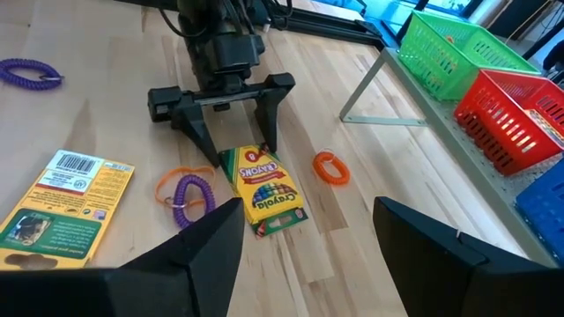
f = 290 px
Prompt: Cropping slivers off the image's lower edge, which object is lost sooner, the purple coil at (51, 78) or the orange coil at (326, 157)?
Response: the orange coil

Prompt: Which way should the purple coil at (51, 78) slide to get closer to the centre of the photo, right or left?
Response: right

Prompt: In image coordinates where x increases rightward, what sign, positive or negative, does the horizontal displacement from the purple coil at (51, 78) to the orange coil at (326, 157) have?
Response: positive

